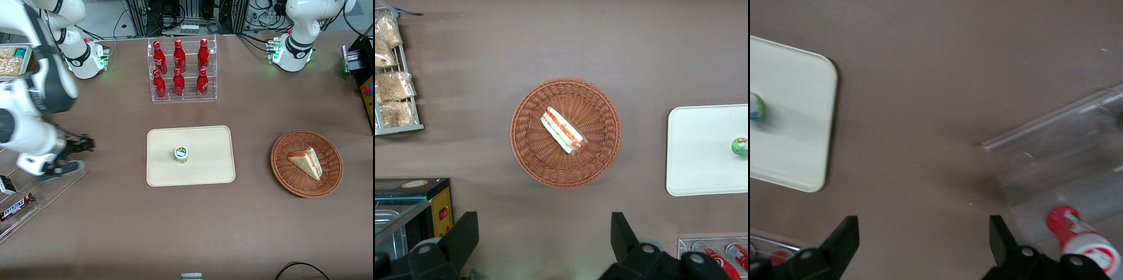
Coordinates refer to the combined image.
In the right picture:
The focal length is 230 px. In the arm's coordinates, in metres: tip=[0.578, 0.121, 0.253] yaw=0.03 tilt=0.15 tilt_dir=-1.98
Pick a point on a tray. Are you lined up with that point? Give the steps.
Tray: pixel (794, 133)
Going straight down, the gripper lands at: (943, 131)
Offset right in the image ≈ -0.284 m
Offset up in the image ≈ 0.000 m
Image right, in the arm's axes = (cos(yaw), sin(yaw)) = (cos(0.03), sin(0.03)) = (1.000, 0.030)
Image up, in the arm's axes = (-sin(yaw), cos(yaw)) = (-0.030, 1.000)
Move = offset right · image right + offset up · image up = -0.284 · (1.000, 0.030) + 0.000 · (-0.030, 1.000) = (-0.284, -0.009) m
Target = tip + move = (0.578, 0.121) + (-0.284, -0.009) = (0.294, 0.112) m
Distance to move = √((-0.284)² + (-0.009)²) = 0.284 m
Lined up (within 0.02 m)? 0.284 ≥ 0.02, so no
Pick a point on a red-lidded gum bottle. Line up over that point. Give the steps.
Red-lidded gum bottle: pixel (1076, 234)
Going straight down, the gripper lands at: (943, 131)
Offset right in the image ≈ 0.172 m
Offset up in the image ≈ -0.100 m
Image right, in the arm's axes = (cos(yaw), sin(yaw)) = (cos(0.03), sin(0.03)) = (1.000, 0.030)
Image up, in the arm's axes = (-sin(yaw), cos(yaw)) = (-0.030, 1.000)
Move = offset right · image right + offset up · image up = 0.172 · (1.000, 0.030) + (-0.100) · (-0.030, 1.000) = (0.175, -0.095) m
Target = tip + move = (0.578, 0.121) + (0.175, -0.095) = (0.753, 0.026) m
Distance to move = √(0.175² + (-0.095)²) = 0.199 m
Lined up already (within 0.02 m)? 0.199 ≥ 0.02, so no
